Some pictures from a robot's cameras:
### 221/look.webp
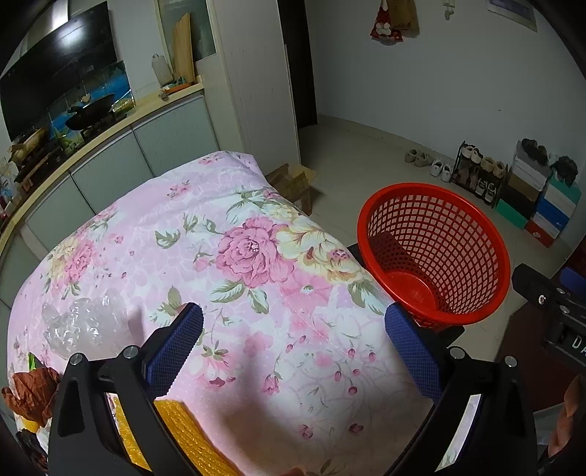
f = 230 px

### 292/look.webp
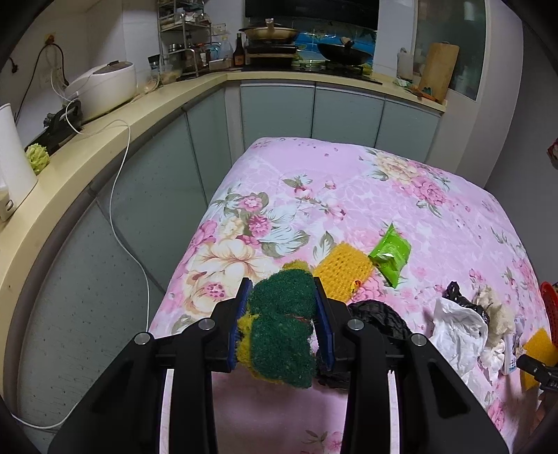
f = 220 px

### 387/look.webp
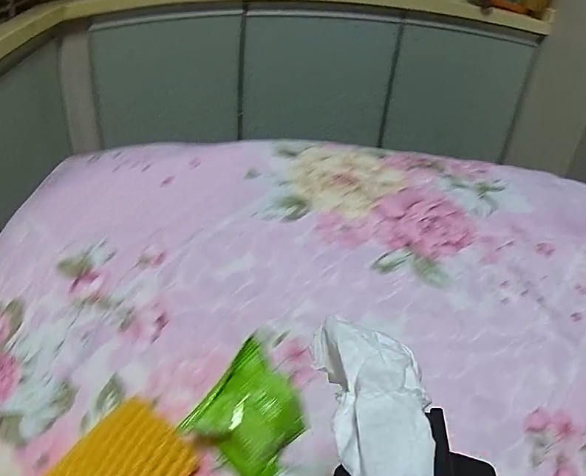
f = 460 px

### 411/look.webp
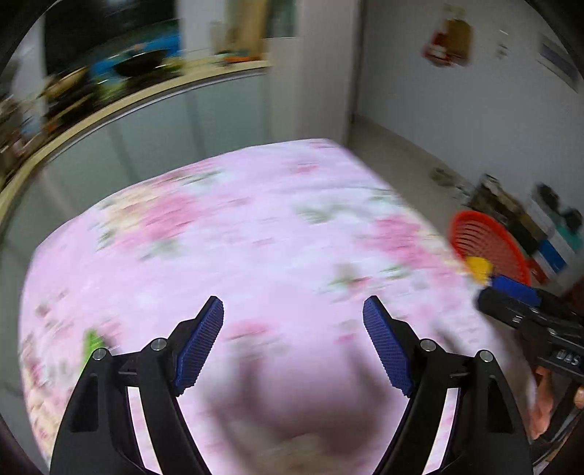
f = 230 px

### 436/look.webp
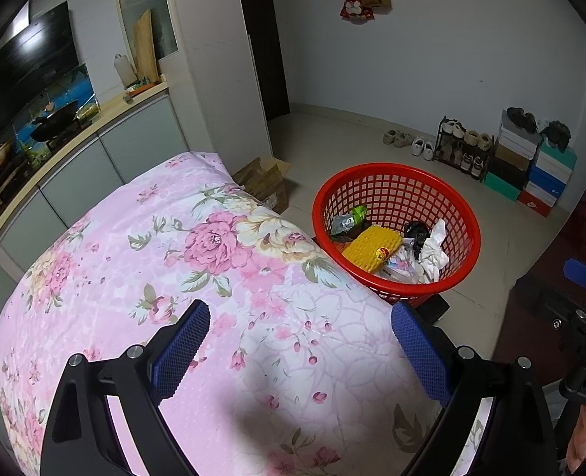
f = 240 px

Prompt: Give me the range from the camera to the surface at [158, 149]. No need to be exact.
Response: It's about 97 cm away.

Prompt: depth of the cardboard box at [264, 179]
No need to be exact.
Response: About 106 cm.

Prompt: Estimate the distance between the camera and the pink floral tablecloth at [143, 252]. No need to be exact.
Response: 24 cm from the camera.

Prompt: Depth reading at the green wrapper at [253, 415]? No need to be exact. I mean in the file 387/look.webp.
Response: Maybe 19 cm.

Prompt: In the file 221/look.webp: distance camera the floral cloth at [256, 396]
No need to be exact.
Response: Around 13 cm.

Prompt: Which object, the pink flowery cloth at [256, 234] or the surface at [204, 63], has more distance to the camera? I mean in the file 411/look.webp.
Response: The more distant is the surface at [204, 63].

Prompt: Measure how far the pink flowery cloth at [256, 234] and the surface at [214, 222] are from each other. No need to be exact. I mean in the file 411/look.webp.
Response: I get 6 cm.

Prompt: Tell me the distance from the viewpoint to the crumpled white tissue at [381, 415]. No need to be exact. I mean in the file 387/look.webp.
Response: 9 cm, roughly.

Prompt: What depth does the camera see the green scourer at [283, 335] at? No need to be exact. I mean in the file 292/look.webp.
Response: It's about 8 cm away.

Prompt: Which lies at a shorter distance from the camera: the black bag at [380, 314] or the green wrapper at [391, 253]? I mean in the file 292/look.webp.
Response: Going with the black bag.

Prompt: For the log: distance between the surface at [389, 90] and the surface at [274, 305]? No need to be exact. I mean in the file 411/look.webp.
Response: approx 228 cm

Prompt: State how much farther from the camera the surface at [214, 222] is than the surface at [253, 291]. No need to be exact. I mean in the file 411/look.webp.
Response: 5 cm farther.

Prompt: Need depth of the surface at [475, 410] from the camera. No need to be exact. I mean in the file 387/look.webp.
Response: The surface at [475, 410] sits about 22 cm away.

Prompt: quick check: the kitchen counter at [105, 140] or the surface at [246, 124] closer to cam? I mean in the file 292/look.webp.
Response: Should be the kitchen counter at [105, 140].

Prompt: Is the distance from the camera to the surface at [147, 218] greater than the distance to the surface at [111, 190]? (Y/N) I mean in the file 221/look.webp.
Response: N.

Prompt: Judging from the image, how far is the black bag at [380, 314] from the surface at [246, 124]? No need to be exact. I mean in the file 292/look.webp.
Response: Looks like 110 cm.

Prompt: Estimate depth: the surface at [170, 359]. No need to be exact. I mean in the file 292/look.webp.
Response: Depth: 6 cm.

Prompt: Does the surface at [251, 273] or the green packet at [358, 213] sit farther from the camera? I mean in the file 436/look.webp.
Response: The green packet at [358, 213] is farther.

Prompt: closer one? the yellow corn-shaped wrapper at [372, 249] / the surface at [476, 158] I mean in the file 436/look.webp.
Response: That's the yellow corn-shaped wrapper at [372, 249].

